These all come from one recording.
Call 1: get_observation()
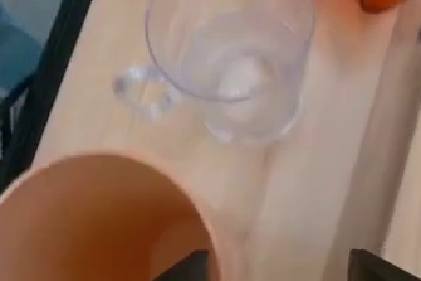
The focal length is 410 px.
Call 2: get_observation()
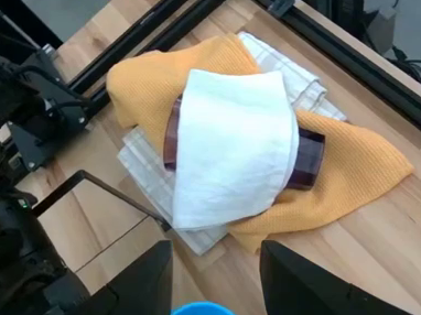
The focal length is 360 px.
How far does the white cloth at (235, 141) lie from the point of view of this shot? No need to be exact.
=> Close to 35 centimetres.
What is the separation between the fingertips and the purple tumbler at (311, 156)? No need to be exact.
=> Around 28 centimetres, I'd say.
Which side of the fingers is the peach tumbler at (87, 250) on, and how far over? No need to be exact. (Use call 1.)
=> For the peach tumbler at (87, 250): 7 centimetres left.
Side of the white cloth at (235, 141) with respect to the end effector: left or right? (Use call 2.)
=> Should be right.
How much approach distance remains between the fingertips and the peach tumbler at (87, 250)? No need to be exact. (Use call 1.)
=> About 5 centimetres, forward only.
